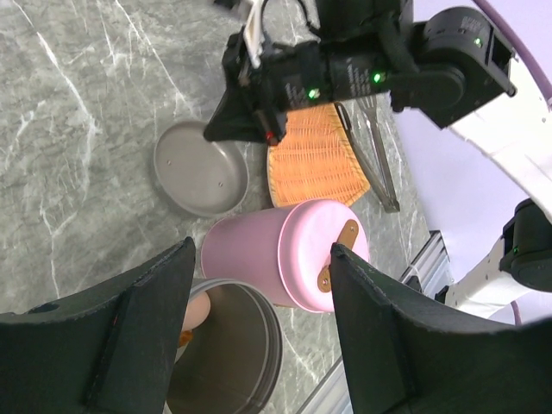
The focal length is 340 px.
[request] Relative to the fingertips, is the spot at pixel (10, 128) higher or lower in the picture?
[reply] higher
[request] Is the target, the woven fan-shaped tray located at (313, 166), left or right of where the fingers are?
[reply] right
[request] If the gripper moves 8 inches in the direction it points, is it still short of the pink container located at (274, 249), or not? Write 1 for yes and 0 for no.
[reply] 0
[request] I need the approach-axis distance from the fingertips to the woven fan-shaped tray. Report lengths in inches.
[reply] 12.7
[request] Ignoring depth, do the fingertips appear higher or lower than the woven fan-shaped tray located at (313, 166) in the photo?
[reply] lower
